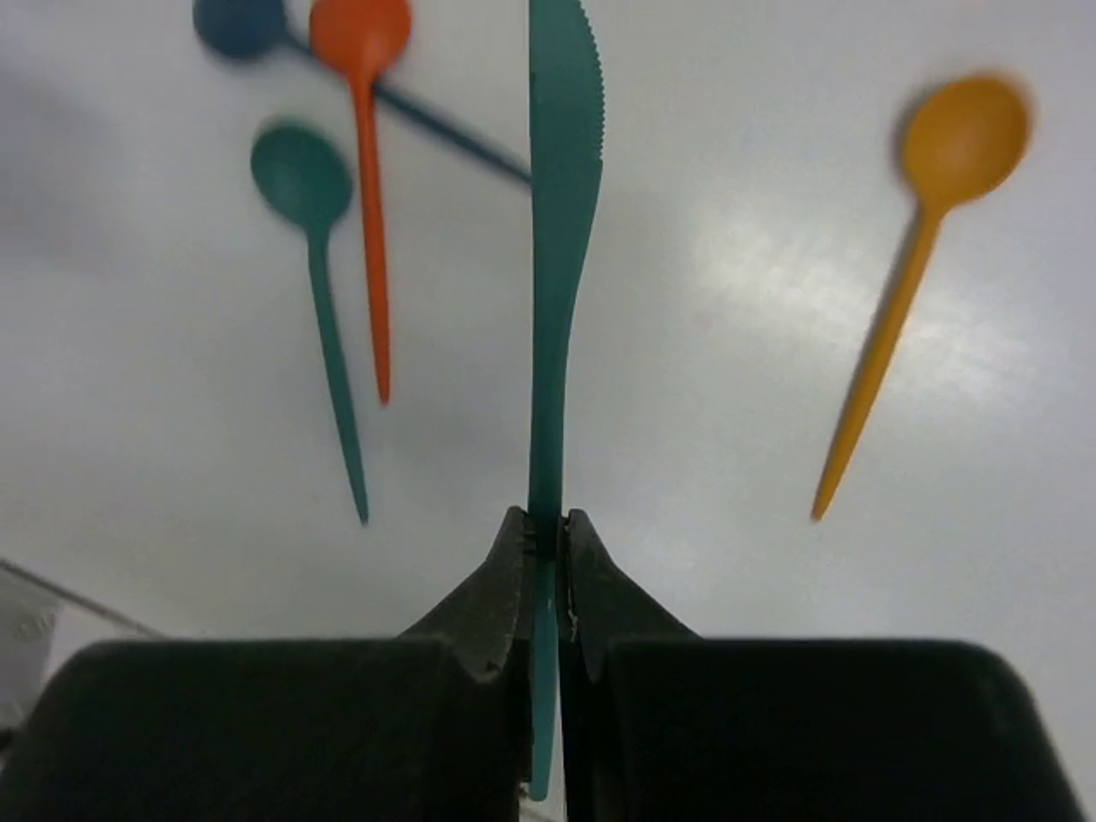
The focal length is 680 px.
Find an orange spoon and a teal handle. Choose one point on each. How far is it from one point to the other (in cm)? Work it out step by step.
Orange spoon: at (360, 35), depth ≈ 25.8 cm
Teal handle: at (317, 240), depth ≈ 28.4 cm
Gap in the image plane ≈ 7.7 cm
Depth gap = 28.4 − 25.8 = 2.6 cm
Distance = √(gap in the image plane² + depth gap²) = √(7.7² + 2.6²) = 8.1 cm
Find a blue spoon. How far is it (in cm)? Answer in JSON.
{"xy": [237, 29], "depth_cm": 26.4}
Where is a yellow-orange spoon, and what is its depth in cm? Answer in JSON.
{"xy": [968, 132], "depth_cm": 23.9}
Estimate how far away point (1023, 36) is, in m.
0.236
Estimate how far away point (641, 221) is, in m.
0.268
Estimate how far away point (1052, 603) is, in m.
0.282
